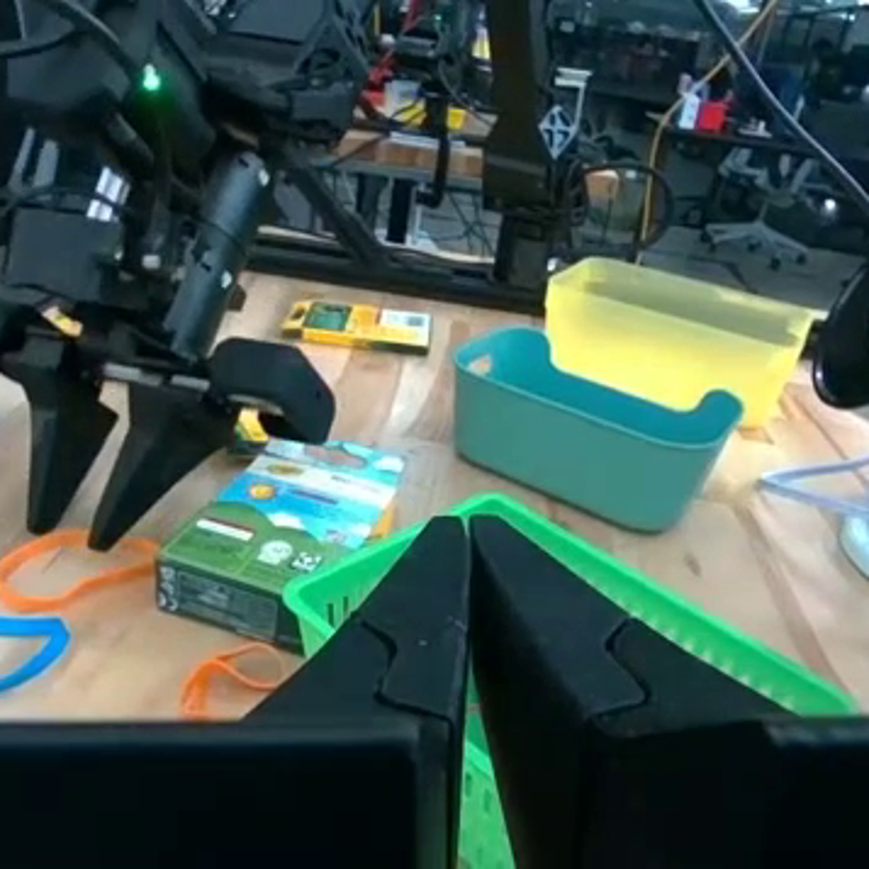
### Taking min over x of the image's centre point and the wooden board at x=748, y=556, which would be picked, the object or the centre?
the centre

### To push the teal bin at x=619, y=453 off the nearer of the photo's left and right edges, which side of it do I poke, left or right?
left

